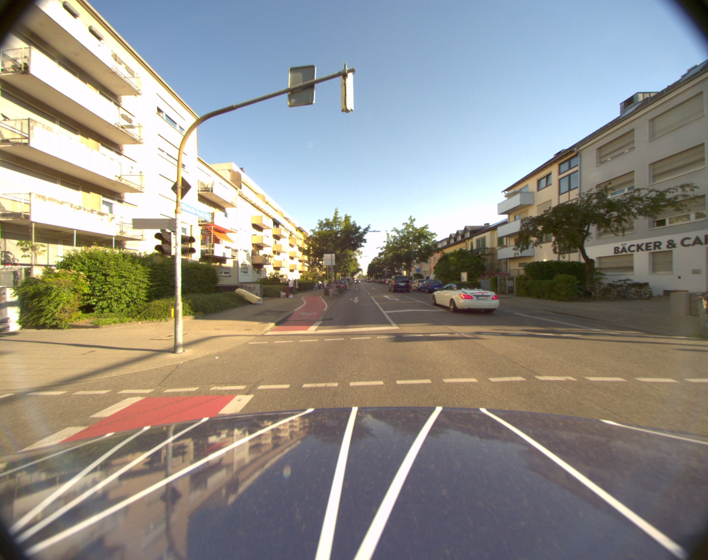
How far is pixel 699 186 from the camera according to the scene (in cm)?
1354

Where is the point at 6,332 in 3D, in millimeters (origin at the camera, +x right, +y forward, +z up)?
(-11279, 8038, -1599)

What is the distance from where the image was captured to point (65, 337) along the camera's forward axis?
25.7ft

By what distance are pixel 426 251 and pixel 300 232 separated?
34.1m

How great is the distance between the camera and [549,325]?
8.26 m

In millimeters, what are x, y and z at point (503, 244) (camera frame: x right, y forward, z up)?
(18906, 31688, 4846)

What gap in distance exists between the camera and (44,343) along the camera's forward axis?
706cm

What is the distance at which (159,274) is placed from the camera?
1144 centimetres

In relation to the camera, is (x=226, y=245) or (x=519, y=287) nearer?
(x=519, y=287)

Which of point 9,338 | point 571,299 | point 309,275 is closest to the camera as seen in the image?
point 9,338

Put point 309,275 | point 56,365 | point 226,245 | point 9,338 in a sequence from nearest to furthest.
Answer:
point 56,365
point 9,338
point 226,245
point 309,275

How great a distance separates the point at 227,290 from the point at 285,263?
89.3 ft

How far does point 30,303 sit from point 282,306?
960 centimetres

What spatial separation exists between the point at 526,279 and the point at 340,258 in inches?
738

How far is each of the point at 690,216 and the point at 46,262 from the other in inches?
1299

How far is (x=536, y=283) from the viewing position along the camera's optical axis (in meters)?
16.0

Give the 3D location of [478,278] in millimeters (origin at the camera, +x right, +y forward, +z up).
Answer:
(12895, 25990, 459)

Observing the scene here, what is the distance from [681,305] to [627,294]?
619 centimetres

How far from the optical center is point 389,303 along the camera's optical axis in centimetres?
1585

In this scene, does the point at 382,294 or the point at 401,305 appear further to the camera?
the point at 382,294

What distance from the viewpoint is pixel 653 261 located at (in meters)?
15.9

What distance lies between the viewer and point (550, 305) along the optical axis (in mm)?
12759

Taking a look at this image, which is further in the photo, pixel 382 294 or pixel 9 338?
pixel 382 294
